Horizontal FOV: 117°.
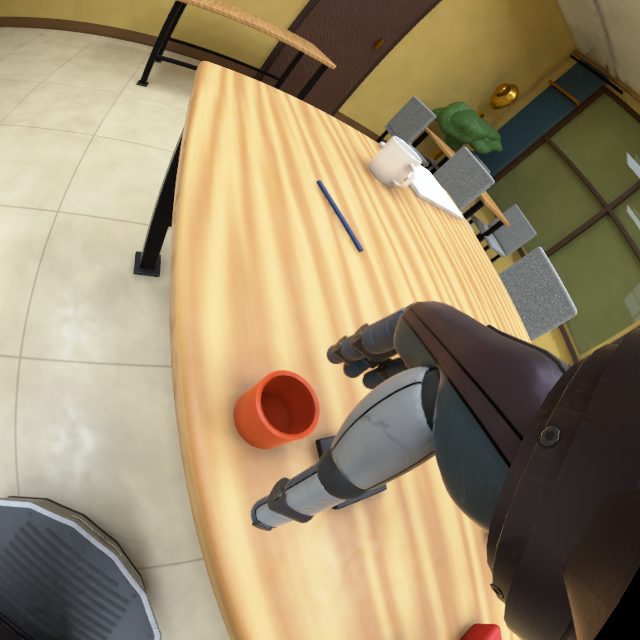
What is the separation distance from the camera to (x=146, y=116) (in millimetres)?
1403

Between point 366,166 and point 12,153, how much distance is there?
1551 mm

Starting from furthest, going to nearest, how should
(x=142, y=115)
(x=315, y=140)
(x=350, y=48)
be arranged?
(x=350, y=48), (x=142, y=115), (x=315, y=140)

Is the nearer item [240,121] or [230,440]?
[230,440]

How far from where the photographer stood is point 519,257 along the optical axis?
136.26 inches

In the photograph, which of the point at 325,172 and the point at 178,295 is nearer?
the point at 178,295

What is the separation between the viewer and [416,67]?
280.0cm

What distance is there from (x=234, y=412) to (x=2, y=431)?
86.4cm

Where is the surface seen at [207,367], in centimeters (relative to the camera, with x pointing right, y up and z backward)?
(-8.3, -3.5, -21.9)

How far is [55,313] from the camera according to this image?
733mm

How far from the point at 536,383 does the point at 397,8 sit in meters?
3.89

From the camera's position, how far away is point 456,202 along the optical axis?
216.6cm

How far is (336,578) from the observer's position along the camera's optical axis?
184 mm

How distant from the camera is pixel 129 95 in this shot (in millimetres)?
1405

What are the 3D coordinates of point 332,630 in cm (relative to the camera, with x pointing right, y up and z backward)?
(0.9, -23.6, -15.5)

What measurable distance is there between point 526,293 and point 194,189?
1814mm

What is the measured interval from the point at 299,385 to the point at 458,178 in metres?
2.52

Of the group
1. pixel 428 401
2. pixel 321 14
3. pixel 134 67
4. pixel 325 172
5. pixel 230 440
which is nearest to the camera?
pixel 428 401

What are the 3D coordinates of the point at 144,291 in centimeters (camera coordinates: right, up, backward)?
(-61.0, 9.9, -97.1)

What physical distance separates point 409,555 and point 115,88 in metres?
2.54

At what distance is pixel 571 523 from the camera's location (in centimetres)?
2.3

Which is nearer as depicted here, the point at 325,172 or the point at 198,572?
the point at 325,172

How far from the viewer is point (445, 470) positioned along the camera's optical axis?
6.0 cm
